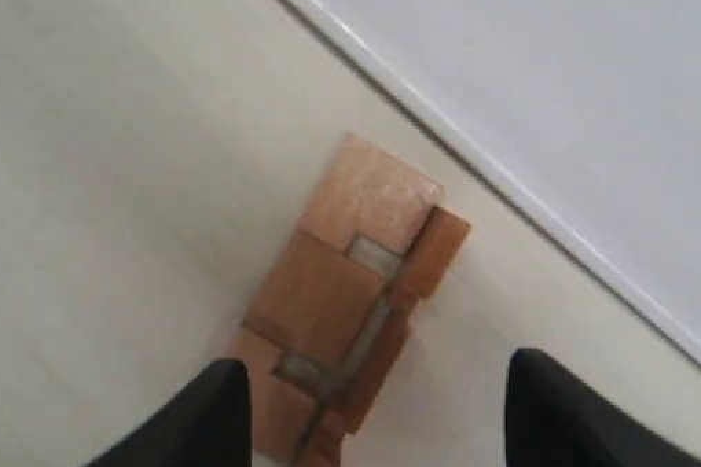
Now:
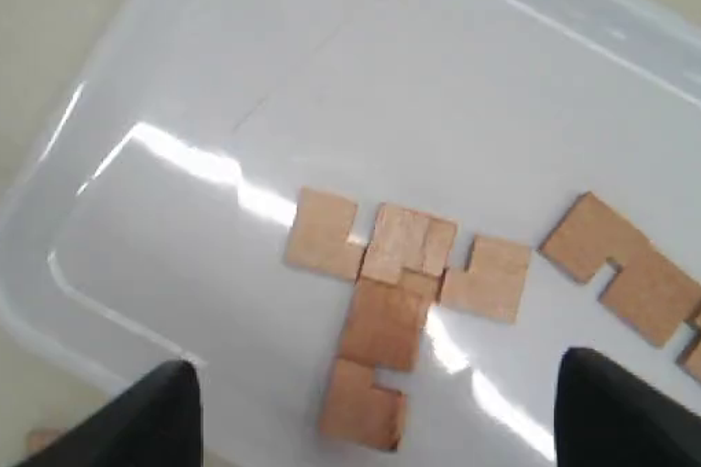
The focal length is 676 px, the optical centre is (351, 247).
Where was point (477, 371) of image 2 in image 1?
out of view
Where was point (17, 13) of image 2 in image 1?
out of view
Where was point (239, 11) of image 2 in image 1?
out of view
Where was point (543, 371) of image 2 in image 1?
out of view
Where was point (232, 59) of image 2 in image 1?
out of view
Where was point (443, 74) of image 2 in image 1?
out of view
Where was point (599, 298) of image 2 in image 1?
out of view
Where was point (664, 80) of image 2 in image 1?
out of view
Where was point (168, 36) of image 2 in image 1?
out of view
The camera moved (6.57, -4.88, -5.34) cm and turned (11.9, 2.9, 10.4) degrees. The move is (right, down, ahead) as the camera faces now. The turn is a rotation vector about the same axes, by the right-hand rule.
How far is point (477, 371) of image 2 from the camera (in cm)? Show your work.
Same point in image 1: out of view, so can't triangulate
Depth by eye ~ 21.8 cm
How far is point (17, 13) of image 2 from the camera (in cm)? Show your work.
Same point in image 1: out of view, so can't triangulate
Depth by eye ~ 22.0 cm
